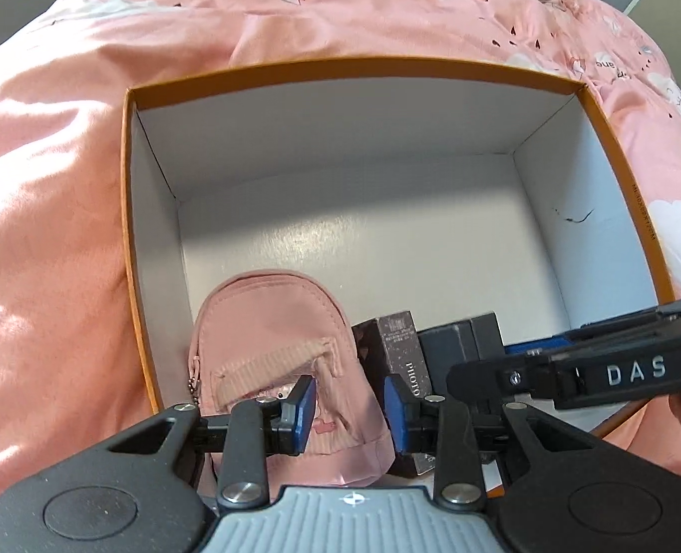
What's the range from the camera to the spot at pixel (213,401)? Answer: roughly 165 mm
Seen from the camera, which is farther off, the spot at pixel (445,307) or the spot at pixel (246,89)? Answer: the spot at pixel (445,307)
From where the camera sits, does the spot at pixel (261,197) lie nearer than the spot at pixel (235,370)? Answer: no
I'd like to know the distance between the spot at pixel (327,186) and the spot at pixel (445,307). Answer: roughly 123 mm
